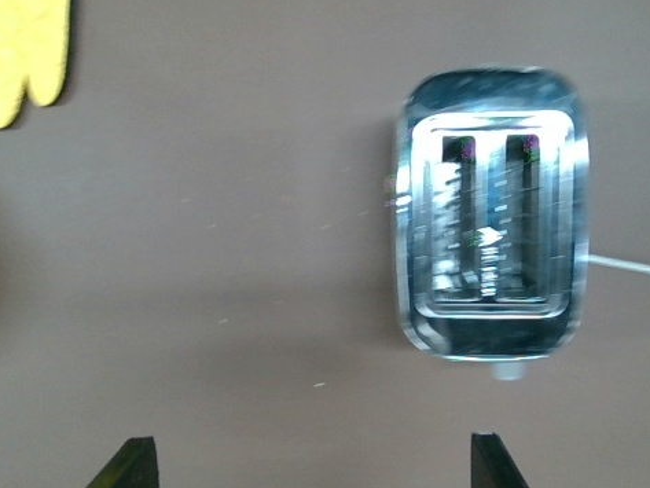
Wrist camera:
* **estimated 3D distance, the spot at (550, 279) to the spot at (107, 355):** 21.6in.
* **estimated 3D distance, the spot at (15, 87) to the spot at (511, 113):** 23.6in.
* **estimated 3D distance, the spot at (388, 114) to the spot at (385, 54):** 2.7in.
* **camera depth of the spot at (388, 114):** 24.3in.
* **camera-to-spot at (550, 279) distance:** 17.4in.
